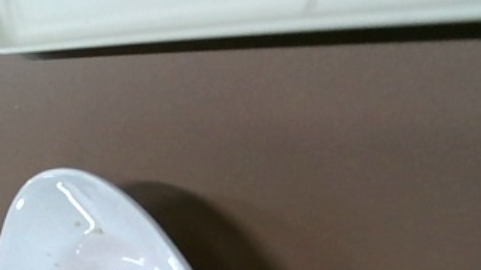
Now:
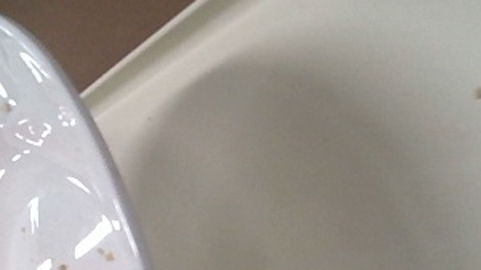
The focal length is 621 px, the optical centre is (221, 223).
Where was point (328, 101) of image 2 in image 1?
out of view
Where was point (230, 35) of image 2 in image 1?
out of view
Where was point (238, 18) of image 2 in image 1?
out of view
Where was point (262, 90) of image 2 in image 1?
out of view
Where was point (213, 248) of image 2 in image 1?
out of view
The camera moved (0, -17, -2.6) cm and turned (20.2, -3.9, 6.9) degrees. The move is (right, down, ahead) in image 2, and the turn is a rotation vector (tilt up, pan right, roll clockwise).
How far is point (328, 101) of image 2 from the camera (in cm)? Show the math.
In image 1: out of view, so can't triangulate
Estimated depth ≈ 19.8 cm
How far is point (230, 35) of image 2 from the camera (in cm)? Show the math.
In image 1: out of view, so can't triangulate
Estimated depth ≈ 23.4 cm
